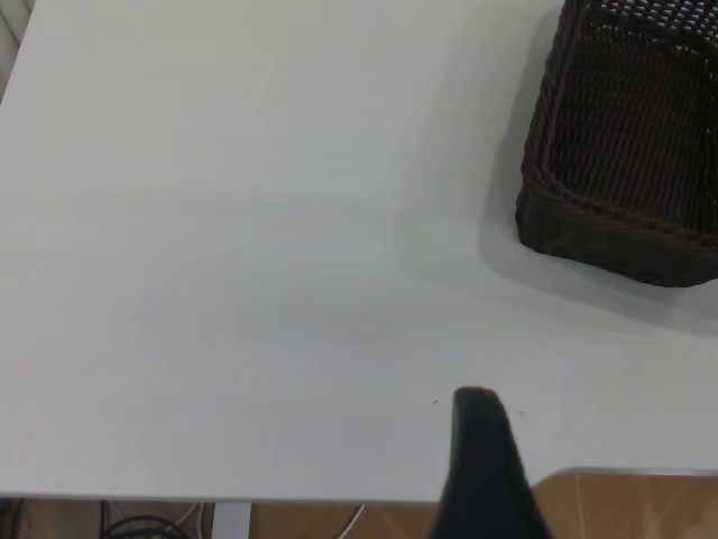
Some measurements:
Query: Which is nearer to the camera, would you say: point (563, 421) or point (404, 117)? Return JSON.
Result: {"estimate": "point (563, 421)"}
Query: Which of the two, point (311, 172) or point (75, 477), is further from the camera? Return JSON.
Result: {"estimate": "point (311, 172)"}
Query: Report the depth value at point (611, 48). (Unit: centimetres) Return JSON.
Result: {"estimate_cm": 60.6}
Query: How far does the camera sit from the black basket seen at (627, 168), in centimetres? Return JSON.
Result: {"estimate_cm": 55.1}
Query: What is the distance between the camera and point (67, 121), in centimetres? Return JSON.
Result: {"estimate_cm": 57.1}
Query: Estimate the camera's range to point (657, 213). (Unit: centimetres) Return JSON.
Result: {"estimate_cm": 53.5}
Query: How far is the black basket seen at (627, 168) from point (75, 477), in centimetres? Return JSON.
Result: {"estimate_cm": 46.2}
